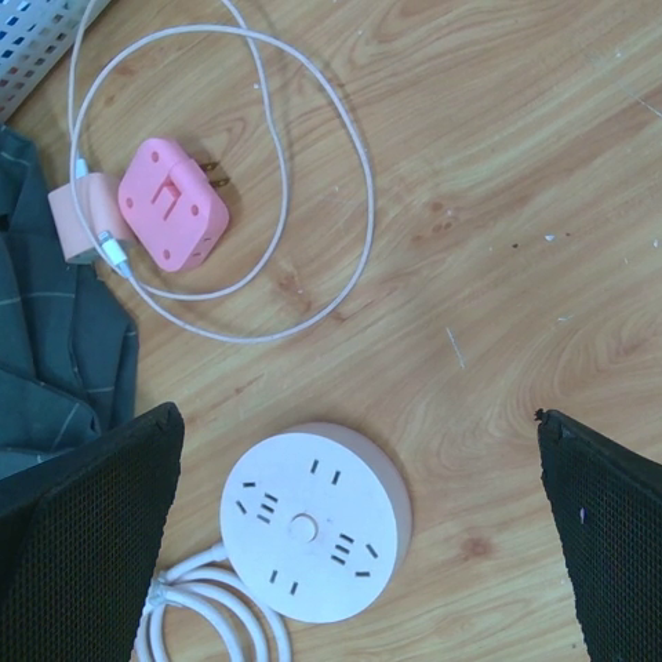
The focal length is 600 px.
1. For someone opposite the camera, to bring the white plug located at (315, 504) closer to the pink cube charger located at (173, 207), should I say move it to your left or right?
right
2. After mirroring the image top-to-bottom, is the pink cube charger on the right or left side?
left
